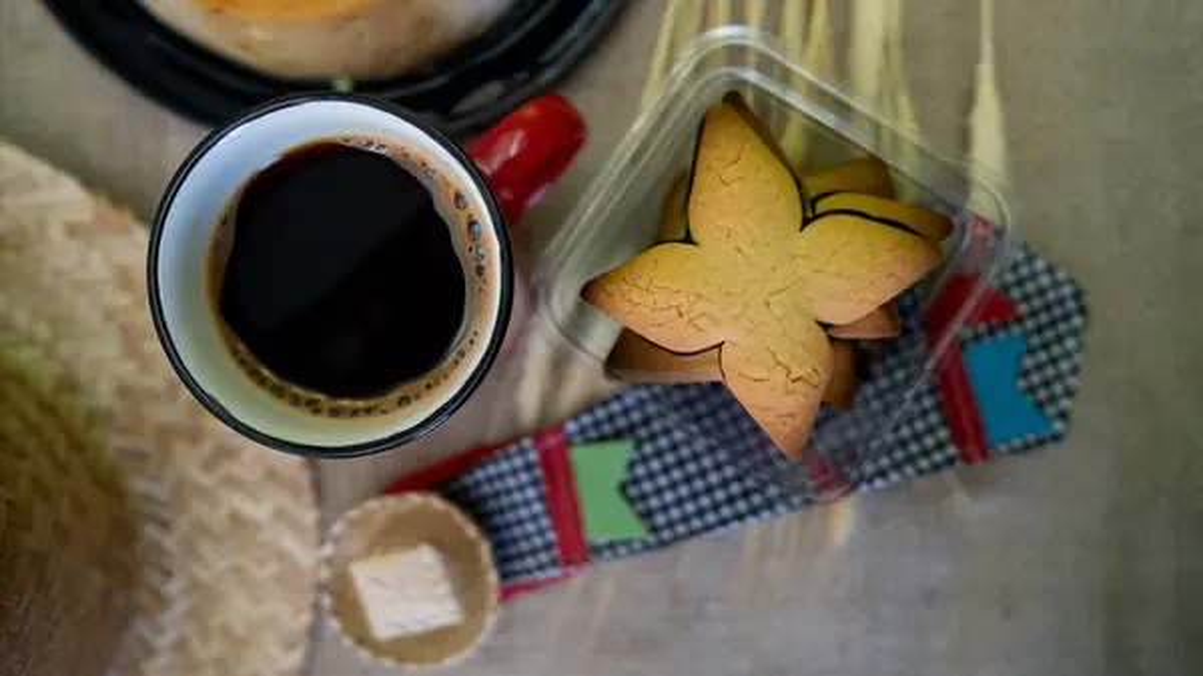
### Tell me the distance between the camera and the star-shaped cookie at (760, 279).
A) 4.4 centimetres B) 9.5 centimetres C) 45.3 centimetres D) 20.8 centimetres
C)

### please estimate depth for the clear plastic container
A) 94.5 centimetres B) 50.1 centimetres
B)

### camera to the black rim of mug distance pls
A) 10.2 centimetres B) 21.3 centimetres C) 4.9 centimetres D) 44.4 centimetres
D)

